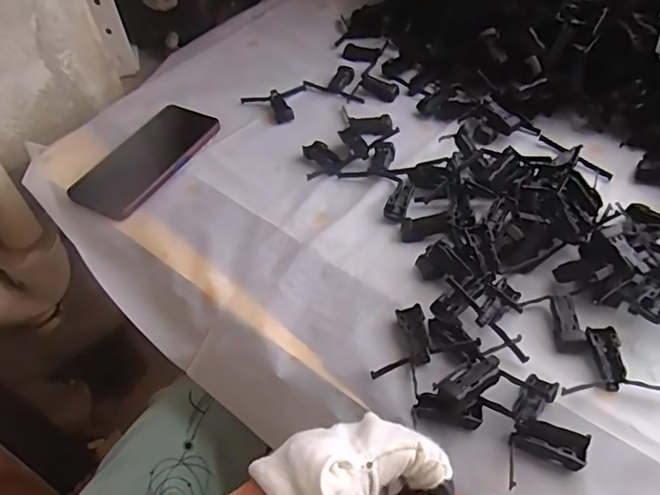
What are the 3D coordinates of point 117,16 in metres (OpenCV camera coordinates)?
(-0.274, -0.298, 0.726)

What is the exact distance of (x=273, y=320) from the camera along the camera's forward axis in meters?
0.443

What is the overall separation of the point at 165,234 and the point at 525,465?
0.365 m

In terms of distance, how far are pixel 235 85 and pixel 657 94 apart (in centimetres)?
46.2

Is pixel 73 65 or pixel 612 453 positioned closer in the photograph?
pixel 612 453

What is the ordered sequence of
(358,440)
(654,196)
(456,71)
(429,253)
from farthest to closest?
(456,71) > (654,196) > (429,253) > (358,440)

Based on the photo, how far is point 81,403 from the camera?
885 mm

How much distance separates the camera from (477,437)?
371 millimetres

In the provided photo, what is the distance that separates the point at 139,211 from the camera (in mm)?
547

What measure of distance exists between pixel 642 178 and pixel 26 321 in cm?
76.9

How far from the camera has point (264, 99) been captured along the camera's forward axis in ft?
2.137

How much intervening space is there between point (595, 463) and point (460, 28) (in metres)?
0.491

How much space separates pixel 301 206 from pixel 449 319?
0.196 metres

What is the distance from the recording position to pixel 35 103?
68.1cm

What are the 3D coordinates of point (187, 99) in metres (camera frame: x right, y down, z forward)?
(-0.167, -0.174, 0.655)

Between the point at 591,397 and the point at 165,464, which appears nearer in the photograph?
the point at 591,397

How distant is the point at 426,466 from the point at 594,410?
0.185 meters

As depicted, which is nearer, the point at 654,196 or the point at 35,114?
the point at 654,196

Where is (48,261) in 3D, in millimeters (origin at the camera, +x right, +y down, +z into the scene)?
(-370, 19, 733)

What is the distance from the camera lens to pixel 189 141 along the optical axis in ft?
1.977

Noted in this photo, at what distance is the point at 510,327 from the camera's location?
0.422 meters

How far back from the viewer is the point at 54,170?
58.1 centimetres

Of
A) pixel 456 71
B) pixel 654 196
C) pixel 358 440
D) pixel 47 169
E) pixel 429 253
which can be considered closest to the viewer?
pixel 358 440
